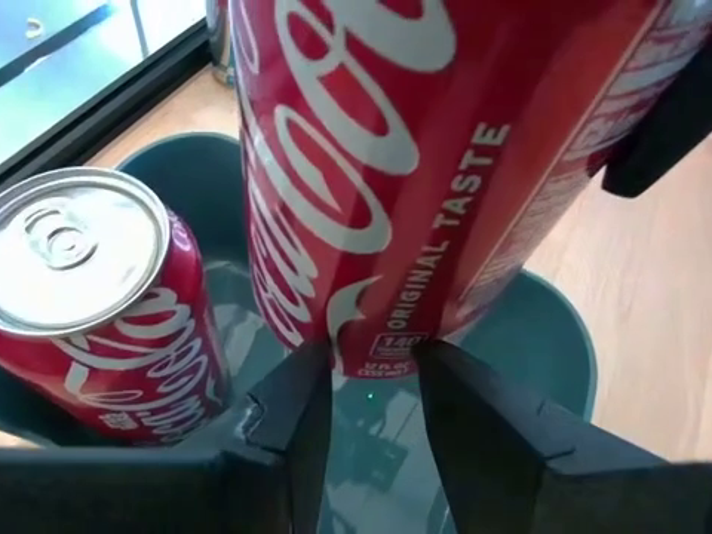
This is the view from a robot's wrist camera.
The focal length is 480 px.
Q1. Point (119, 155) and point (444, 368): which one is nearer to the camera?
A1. That's point (444, 368).

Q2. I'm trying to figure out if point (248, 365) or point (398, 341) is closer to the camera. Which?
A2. point (398, 341)

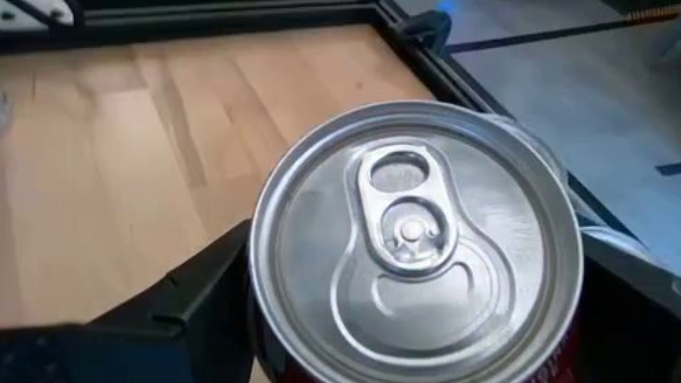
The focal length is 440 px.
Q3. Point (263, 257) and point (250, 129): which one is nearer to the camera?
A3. That's point (263, 257).

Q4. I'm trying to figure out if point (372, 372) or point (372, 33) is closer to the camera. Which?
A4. point (372, 372)

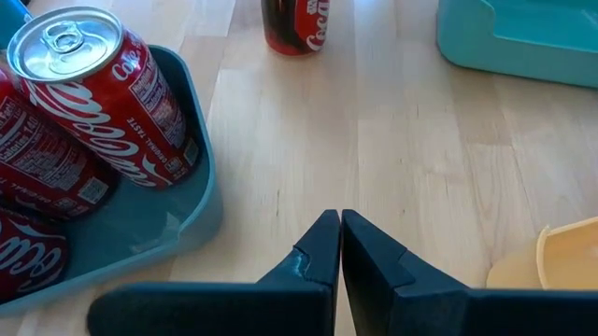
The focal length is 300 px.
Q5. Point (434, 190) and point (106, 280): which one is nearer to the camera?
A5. That's point (106, 280).

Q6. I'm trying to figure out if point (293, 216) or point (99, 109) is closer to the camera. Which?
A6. point (99, 109)

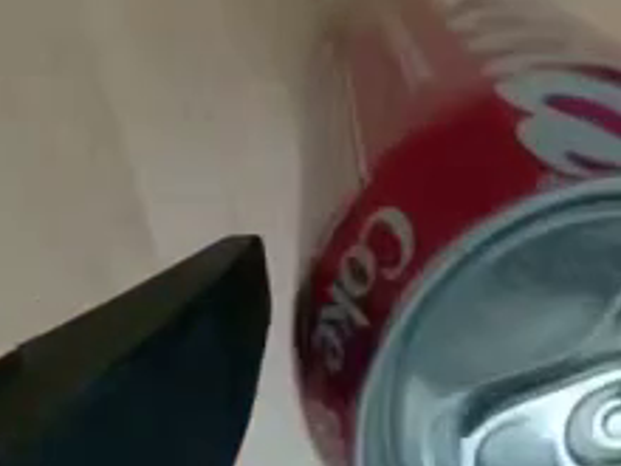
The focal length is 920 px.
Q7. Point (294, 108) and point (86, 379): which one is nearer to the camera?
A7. That's point (86, 379).

